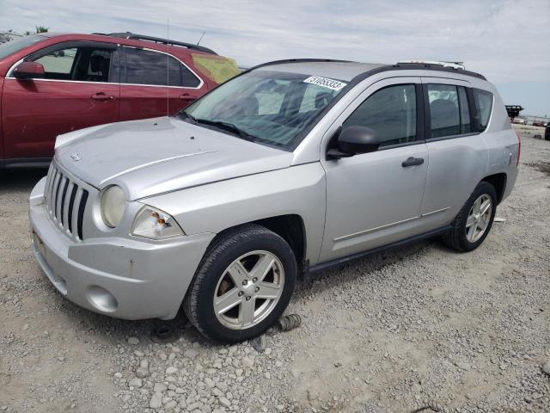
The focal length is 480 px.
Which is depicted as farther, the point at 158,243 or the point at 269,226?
the point at 269,226

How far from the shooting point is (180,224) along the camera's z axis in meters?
2.43

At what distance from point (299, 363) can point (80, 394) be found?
119 cm

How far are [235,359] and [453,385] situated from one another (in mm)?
1256

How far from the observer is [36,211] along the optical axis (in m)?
3.09

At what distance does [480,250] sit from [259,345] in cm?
291

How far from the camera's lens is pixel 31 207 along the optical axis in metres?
3.13

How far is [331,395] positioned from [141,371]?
3.38ft

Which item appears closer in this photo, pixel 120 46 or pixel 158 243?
pixel 158 243

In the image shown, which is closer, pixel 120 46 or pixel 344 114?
pixel 344 114

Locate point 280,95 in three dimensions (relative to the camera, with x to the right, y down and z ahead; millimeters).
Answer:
(40, -804, 3498)

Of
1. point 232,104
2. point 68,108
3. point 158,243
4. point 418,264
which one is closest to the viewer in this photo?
point 158,243

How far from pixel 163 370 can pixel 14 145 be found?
11.6ft

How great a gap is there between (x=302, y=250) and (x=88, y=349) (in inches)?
54.9

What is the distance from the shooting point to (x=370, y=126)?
11.0 ft

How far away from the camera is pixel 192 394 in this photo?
2.50 meters

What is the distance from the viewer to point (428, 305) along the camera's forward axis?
362cm

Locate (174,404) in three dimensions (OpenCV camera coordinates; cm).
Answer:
(-50, 99, 242)

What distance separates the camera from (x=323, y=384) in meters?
2.68

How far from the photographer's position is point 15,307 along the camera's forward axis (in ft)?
9.98

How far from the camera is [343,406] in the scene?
8.33 feet

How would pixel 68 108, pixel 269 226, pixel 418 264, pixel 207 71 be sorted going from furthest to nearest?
pixel 207 71 > pixel 68 108 > pixel 418 264 > pixel 269 226

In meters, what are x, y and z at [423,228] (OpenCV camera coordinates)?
(1.23, 0.18, 4.02)
